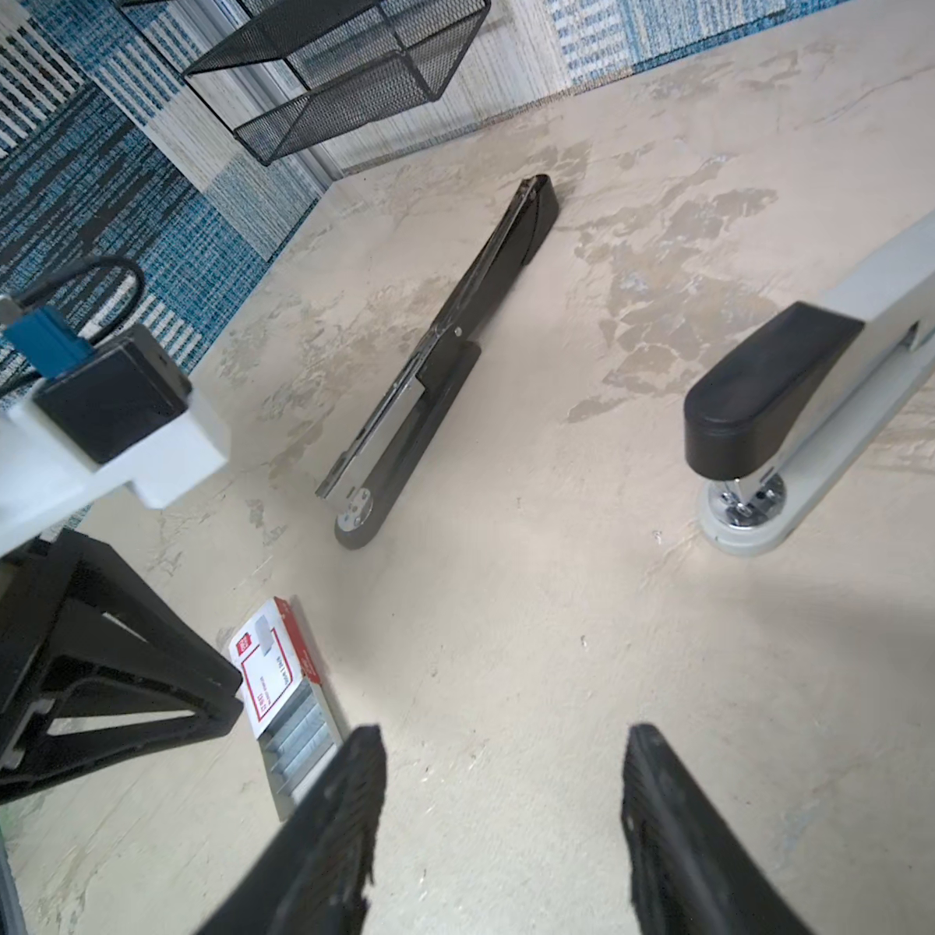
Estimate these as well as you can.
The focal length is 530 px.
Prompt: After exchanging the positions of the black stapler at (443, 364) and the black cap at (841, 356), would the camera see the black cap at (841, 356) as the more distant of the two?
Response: yes

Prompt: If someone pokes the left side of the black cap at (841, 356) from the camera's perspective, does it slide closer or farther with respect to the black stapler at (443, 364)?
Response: farther

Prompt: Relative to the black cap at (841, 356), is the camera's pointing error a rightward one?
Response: no

